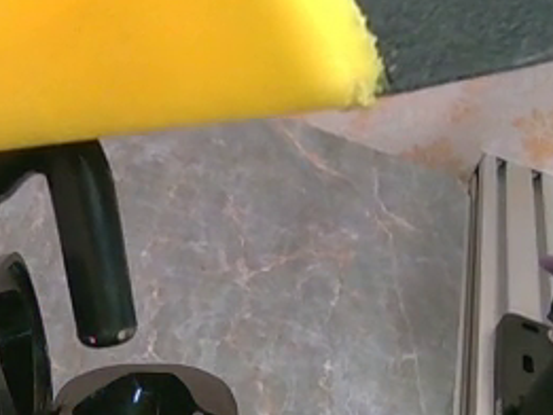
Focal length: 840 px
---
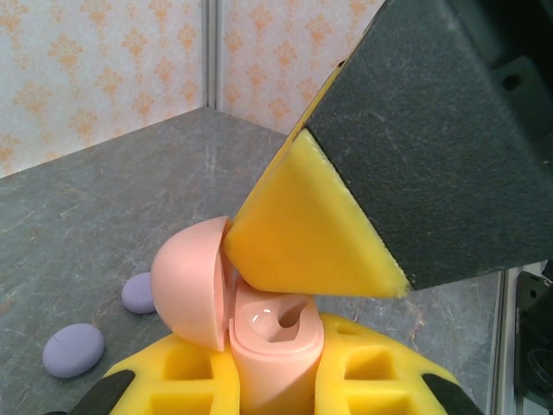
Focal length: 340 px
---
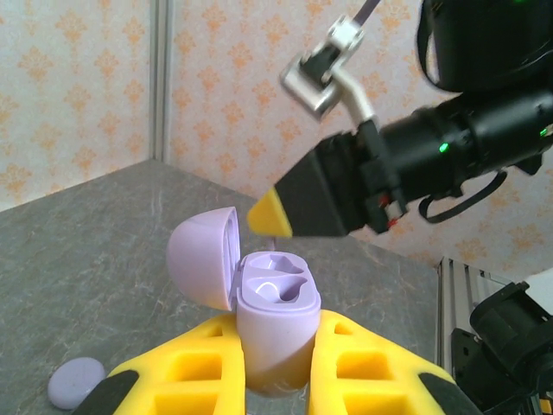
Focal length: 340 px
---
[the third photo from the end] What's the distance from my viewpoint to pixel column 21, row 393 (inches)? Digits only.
3.1
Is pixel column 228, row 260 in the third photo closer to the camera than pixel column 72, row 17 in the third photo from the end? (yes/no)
No.
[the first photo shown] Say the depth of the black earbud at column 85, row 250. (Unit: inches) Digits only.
3.0
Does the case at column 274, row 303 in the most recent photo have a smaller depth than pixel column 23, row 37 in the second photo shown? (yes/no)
Yes.
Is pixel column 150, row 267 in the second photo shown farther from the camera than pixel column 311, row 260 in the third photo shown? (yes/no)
No.
